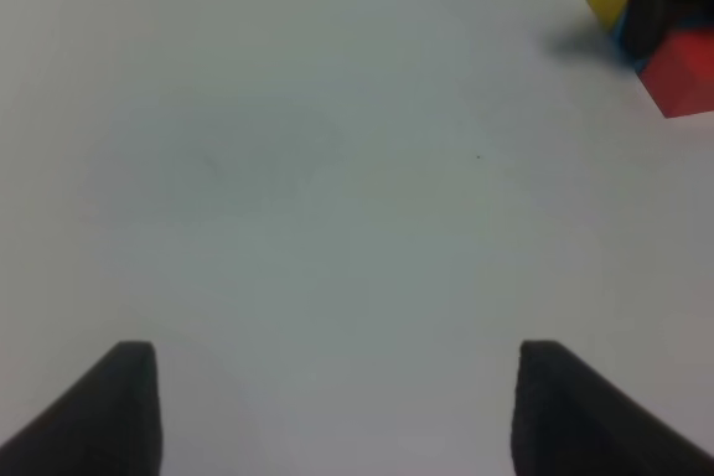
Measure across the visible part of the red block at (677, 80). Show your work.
True size ~ 5.0 cm
Edges: (677, 32), (677, 115)
Apparent size = 115 - 32 = 83 px
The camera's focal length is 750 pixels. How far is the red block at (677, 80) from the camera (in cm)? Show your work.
Distance from the camera = focal length * true size / apparent size = 750 * 5.0 / 83 = 45.2 cm
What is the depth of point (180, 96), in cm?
44.0
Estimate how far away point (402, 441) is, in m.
0.337
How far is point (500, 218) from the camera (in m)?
0.410
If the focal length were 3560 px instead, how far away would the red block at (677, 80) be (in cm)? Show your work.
Distance from the camera = focal length * true size / apparent size = 3560 * 5.0 / 83 = 214.5 cm
